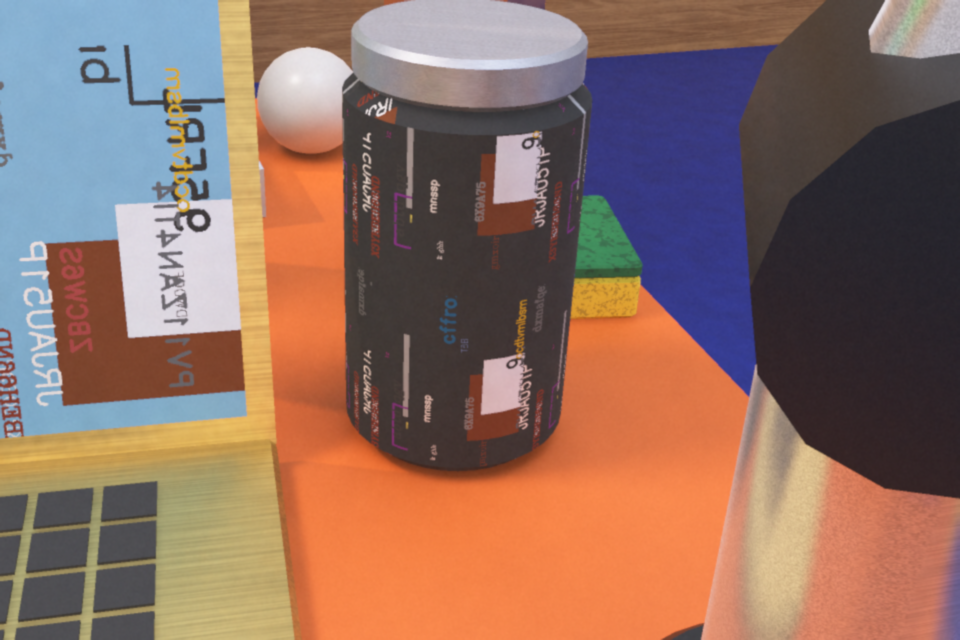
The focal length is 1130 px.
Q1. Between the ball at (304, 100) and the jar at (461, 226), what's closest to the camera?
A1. The jar is the nearer one.

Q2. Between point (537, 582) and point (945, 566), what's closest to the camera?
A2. Point (945, 566) is the nearer one.

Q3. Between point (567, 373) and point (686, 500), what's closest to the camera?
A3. Point (686, 500) is the nearer one.

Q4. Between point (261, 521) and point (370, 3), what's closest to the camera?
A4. Point (261, 521) is the nearer one.

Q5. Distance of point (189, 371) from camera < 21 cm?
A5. Nope.

